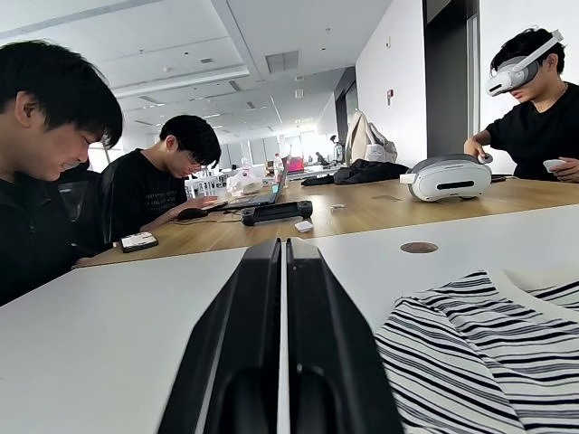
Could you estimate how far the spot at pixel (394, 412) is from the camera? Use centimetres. 4.6 cm from the camera.
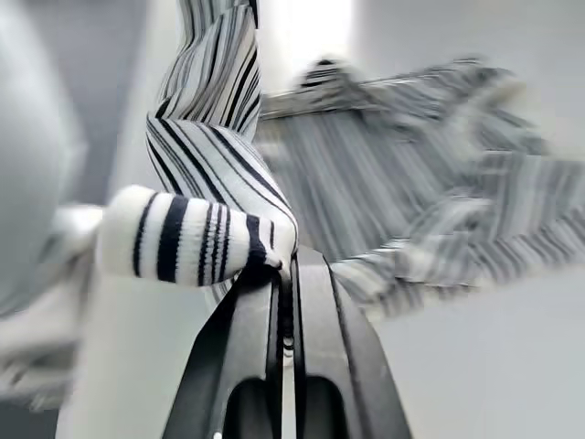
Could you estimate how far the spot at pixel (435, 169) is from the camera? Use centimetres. 24.6 cm from the camera.
